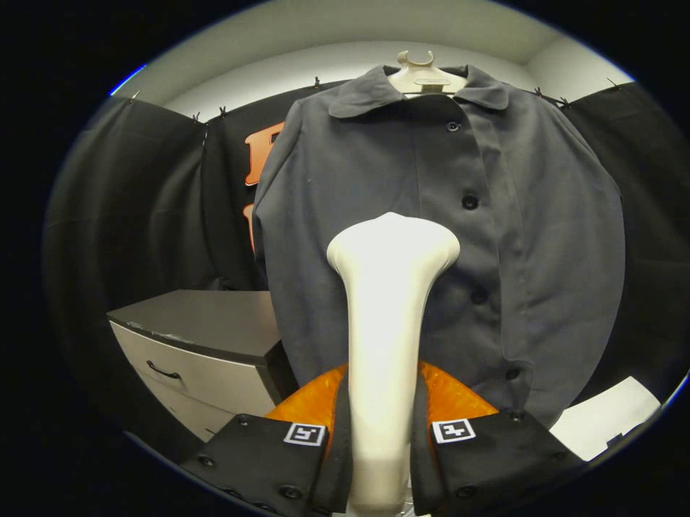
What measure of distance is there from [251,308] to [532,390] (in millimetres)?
490

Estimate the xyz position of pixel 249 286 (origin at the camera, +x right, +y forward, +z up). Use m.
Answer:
(-0.514, 1.172, -0.165)

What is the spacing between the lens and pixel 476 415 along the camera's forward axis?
0.198 feet

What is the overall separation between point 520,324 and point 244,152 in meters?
1.324

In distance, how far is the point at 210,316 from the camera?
389mm

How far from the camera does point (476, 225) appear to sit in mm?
186

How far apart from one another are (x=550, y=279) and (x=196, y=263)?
1366 mm

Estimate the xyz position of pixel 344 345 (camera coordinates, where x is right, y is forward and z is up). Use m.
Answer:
(-0.002, 0.208, -0.093)

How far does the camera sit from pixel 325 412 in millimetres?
79

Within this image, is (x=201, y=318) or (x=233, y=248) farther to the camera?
(x=233, y=248)

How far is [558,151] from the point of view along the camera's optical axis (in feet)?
0.546

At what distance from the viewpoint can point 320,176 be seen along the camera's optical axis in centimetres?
23.3

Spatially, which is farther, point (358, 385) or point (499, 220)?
point (499, 220)

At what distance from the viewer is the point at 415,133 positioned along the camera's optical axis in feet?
0.680

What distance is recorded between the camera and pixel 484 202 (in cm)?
18.4

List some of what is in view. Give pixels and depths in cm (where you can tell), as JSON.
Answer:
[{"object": "pale hanger", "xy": [424, 75]}, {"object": "white garment steamer", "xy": [386, 323], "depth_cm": 11.2}, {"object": "dark grey buttoned coat", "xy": [526, 237], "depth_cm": 17.8}, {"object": "grey drawer cabinet", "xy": [203, 345], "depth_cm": 25.3}]

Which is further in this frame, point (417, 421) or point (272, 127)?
point (272, 127)

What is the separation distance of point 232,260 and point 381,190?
113.6 centimetres
